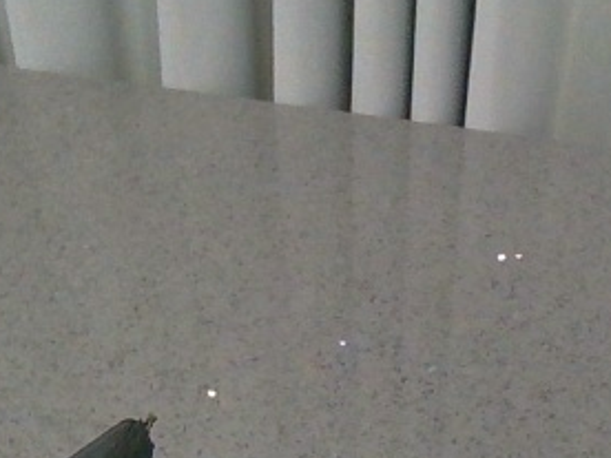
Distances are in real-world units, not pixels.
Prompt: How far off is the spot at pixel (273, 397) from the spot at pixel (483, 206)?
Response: 23.4 cm.

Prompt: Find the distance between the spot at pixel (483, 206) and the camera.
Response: 60.8 cm.

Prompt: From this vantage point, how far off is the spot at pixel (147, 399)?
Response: 45.4 cm.

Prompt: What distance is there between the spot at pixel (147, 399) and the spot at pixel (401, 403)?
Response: 12.7 cm.

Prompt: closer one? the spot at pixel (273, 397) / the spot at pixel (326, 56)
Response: The spot at pixel (273, 397).

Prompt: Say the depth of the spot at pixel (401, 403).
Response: 43.9 cm.

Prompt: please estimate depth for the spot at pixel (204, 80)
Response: 78.3 cm.

